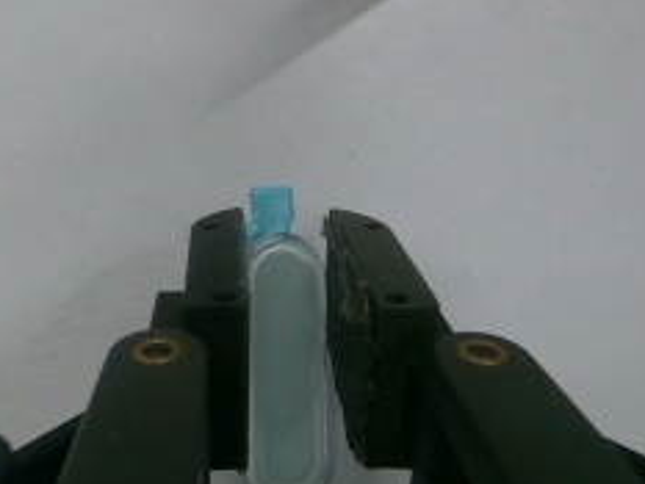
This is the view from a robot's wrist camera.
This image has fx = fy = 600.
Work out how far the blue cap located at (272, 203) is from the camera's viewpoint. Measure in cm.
Looks like 10.0 centimetres.
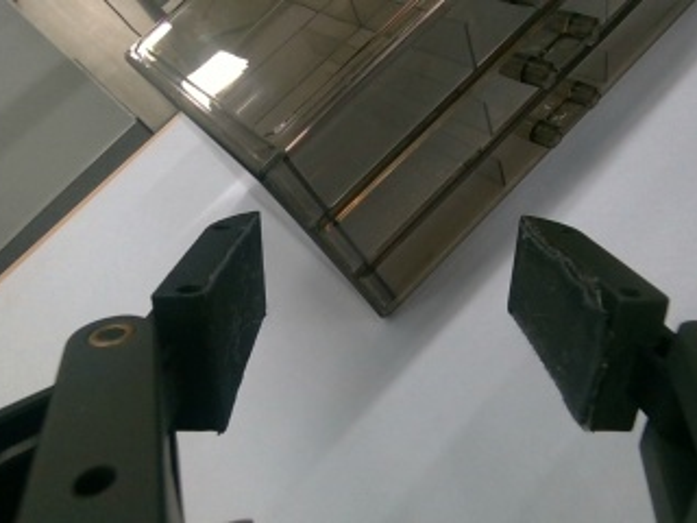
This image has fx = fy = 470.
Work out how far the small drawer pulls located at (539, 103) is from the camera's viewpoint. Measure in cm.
Looks like 19.5 centimetres.
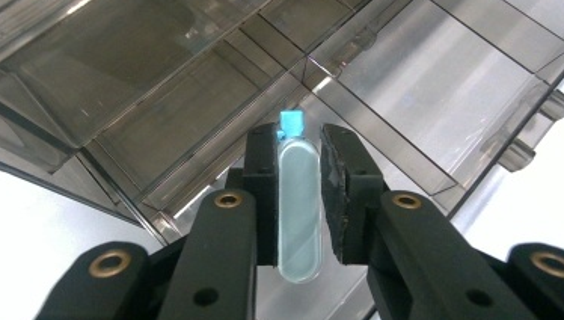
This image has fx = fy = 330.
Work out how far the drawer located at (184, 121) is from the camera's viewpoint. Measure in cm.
Looks like 16.4 centimetres.
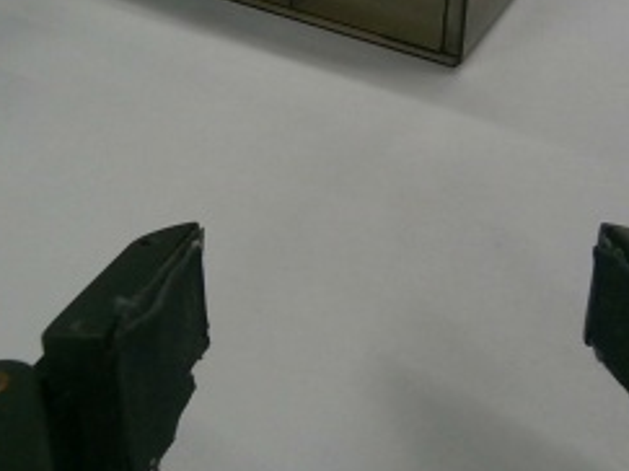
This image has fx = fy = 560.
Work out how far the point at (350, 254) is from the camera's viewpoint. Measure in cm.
Looks like 17.1 centimetres.
